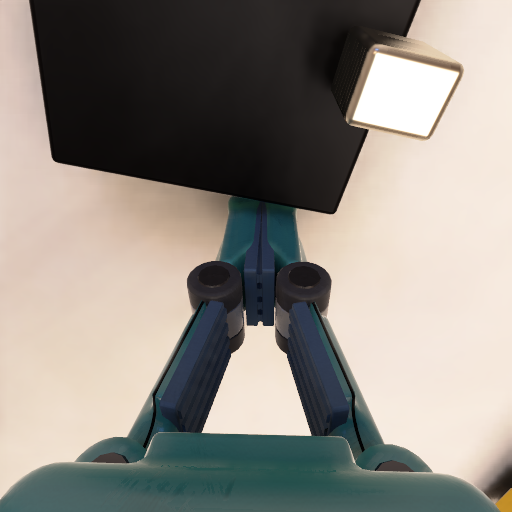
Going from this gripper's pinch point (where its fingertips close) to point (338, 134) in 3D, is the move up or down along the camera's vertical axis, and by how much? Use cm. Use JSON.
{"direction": "up", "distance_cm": 2.8}

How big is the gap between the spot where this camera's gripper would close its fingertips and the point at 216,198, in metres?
0.03

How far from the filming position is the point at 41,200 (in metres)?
0.16

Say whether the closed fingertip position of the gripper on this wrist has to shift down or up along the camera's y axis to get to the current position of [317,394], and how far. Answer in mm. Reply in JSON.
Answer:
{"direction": "down", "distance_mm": 35}

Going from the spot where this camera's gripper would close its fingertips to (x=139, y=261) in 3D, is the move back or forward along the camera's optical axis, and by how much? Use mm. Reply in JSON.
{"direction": "forward", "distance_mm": 40}

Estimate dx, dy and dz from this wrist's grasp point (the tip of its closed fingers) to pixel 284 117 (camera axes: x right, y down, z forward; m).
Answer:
(0.006, -0.032, -0.033)

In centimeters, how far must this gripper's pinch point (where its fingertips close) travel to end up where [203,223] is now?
3.7

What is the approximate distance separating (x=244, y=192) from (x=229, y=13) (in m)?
0.05

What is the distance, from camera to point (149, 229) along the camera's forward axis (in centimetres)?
16.5

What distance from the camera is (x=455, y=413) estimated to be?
256 mm

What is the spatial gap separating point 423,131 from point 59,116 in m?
0.09

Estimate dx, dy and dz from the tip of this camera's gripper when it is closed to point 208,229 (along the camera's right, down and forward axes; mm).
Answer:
(-23, -6, 28)

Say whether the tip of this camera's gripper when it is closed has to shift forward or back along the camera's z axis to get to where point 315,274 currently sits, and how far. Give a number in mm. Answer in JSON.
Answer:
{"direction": "back", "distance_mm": 35}

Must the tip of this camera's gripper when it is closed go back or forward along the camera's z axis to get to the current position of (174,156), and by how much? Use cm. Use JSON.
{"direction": "back", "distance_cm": 2.5}

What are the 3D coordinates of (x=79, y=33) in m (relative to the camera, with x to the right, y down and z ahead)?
(-0.043, -0.054, 0.092)

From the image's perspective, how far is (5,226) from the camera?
166 millimetres

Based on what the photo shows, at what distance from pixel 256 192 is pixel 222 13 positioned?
0.05 meters

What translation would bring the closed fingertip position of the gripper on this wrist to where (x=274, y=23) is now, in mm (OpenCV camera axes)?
(2, -50, -46)

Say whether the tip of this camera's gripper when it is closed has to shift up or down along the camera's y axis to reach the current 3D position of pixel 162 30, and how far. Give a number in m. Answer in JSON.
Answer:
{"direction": "up", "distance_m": 0.049}

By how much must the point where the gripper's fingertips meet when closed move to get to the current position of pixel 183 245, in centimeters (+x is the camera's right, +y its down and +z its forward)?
(-3.5, 0.1, 3.4)
